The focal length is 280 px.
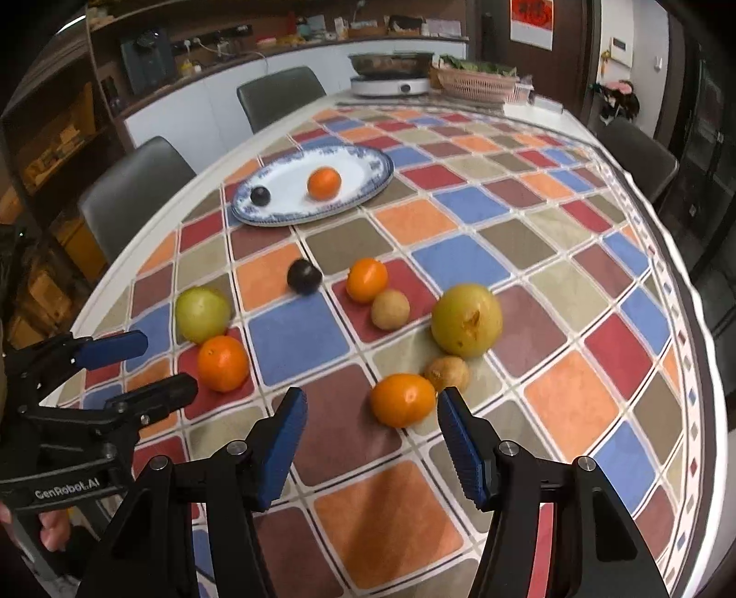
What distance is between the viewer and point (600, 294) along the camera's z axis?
20.5 centimetres

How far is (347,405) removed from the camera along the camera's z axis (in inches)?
6.88

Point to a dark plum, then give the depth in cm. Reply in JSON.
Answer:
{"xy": [304, 276], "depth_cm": 21.4}

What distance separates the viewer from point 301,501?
0.459 ft

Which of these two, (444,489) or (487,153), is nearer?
(444,489)

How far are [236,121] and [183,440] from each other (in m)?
1.28

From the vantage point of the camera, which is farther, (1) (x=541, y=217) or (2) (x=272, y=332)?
(1) (x=541, y=217)

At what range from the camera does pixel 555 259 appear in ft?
0.76

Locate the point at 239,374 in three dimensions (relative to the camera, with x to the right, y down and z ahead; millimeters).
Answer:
(-89, 38, 174)

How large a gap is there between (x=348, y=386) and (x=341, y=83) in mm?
2018

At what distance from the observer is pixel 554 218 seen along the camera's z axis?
27.0 cm

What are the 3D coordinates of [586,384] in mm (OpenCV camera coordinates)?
(158, 50, 162)

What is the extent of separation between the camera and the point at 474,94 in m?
0.53

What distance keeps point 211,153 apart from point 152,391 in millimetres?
1179

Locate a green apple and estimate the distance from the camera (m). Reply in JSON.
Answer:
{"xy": [203, 314], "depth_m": 0.181}

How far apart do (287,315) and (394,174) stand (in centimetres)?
23.8

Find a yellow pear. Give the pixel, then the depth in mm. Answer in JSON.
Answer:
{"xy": [466, 320], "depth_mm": 155}

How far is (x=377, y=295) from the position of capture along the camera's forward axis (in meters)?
0.20

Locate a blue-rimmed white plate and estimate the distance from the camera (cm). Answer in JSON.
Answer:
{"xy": [364, 193], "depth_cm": 28.7}

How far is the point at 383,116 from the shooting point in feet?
1.67
